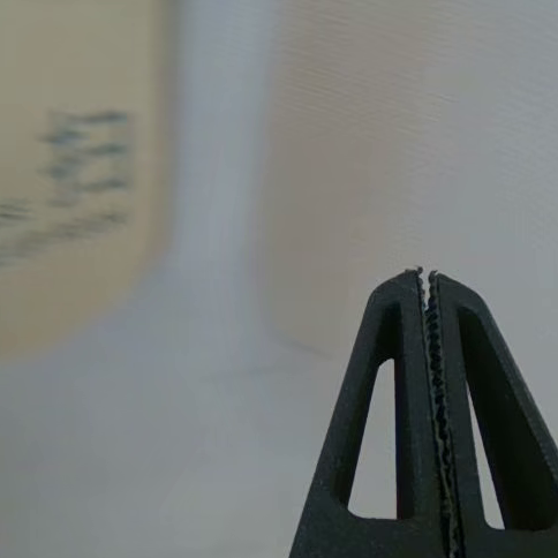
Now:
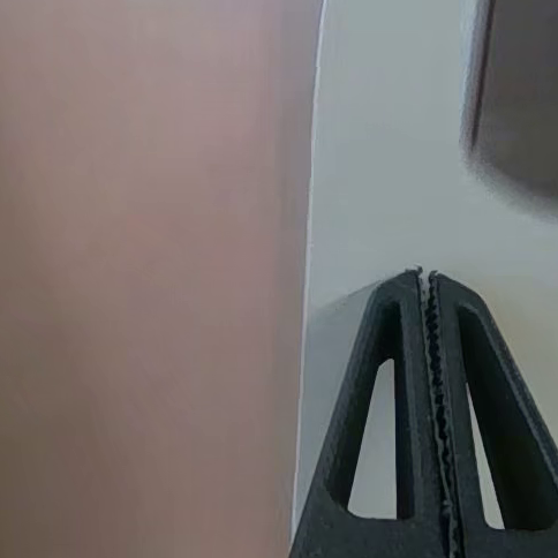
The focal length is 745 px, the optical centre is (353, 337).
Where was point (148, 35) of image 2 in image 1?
out of view
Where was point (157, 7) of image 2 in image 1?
out of view
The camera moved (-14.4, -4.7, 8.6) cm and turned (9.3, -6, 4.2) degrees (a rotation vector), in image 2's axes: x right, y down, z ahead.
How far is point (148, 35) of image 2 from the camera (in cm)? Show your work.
Same point in image 1: out of view, so can't triangulate
Depth by eye: about 29.2 cm
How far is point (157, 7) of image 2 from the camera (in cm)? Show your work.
Same point in image 1: out of view, so can't triangulate
Depth by eye: about 28.5 cm
